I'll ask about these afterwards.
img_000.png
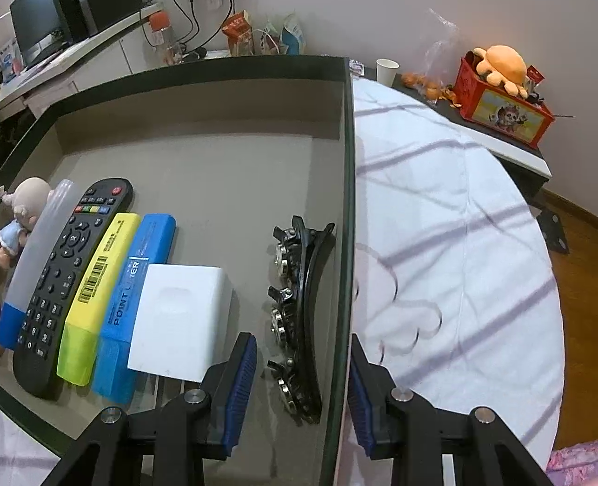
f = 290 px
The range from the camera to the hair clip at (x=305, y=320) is 12 cm.
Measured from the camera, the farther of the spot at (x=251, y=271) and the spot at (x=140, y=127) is the spot at (x=140, y=127).
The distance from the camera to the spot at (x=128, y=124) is 20 cm.
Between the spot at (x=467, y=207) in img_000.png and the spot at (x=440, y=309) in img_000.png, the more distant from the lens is the spot at (x=467, y=207) in img_000.png.
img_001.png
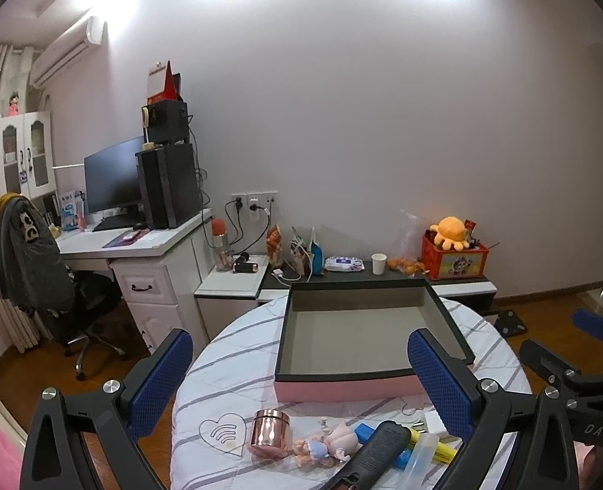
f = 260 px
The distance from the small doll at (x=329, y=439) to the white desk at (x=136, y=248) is 95 cm.
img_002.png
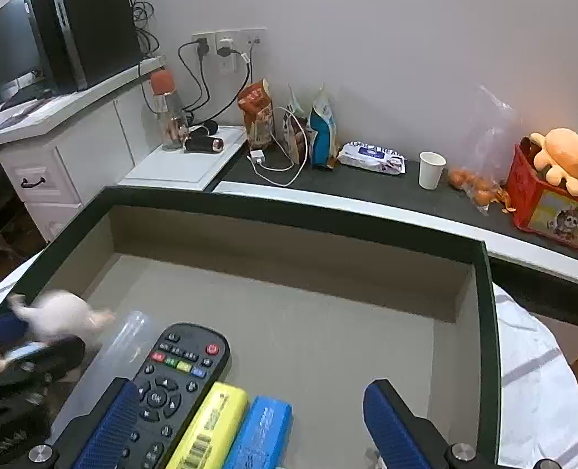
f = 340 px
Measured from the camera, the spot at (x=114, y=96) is 86 cm away.
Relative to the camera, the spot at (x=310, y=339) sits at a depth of 20 cm.
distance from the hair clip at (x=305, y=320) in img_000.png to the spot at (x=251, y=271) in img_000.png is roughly 4 cm
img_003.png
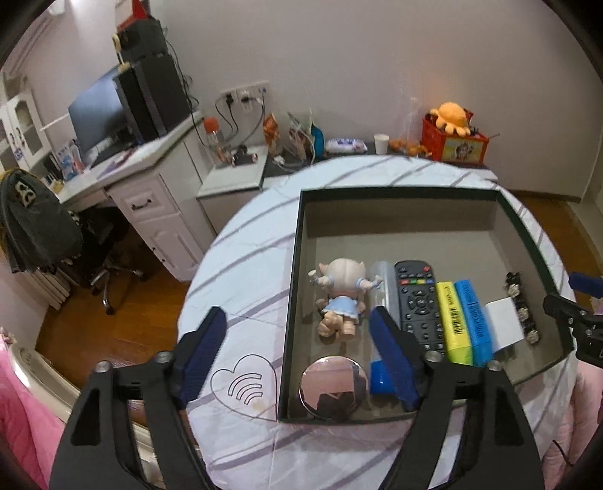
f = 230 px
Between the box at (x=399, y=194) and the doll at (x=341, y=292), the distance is 15 cm.
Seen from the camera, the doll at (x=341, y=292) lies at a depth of 20 cm.
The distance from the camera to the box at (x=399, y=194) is 26 cm.
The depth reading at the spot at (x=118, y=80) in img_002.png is 85 cm.
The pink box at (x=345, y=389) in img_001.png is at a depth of 30 cm.
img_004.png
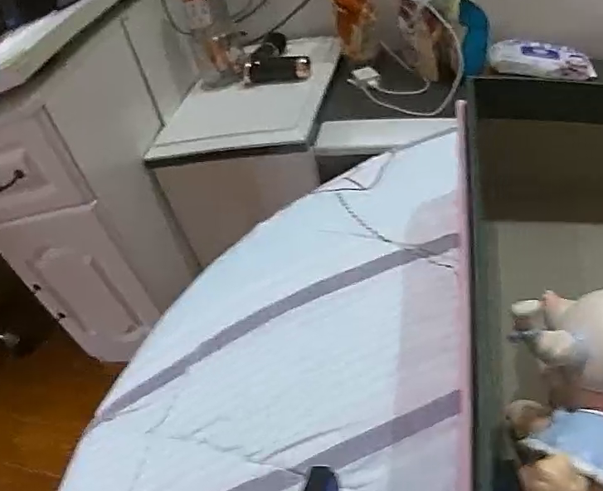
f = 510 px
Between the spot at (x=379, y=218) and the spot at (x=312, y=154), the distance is 60 cm.
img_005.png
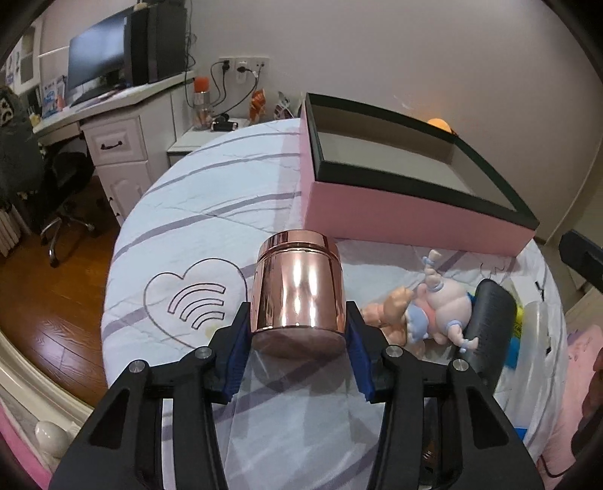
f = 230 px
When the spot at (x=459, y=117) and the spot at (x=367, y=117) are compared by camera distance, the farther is the spot at (x=459, y=117).
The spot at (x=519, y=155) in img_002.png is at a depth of 81 cm.
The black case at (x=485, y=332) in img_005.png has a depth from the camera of 11 cm.
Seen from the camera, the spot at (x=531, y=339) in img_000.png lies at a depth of 12 cm.
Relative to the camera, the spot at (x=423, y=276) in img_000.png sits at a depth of 14 cm.
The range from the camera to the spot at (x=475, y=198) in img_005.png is 14 cm.
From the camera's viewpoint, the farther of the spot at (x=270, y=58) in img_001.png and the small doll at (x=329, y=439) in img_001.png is the spot at (x=270, y=58) in img_001.png.
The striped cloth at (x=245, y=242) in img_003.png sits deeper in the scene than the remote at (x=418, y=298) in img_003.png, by 11 cm.
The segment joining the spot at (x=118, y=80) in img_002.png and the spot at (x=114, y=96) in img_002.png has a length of 5 cm.
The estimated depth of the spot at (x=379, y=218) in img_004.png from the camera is 22 cm.
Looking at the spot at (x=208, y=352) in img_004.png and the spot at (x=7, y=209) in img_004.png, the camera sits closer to the spot at (x=208, y=352) in img_004.png.
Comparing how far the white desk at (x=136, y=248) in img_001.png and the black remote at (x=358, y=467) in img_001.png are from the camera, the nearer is the black remote.
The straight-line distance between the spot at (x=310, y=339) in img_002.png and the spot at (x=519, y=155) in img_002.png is 94 cm.
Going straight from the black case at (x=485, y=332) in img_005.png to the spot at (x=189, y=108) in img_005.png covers 124 cm.
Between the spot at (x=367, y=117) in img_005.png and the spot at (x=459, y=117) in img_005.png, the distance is 120 cm.
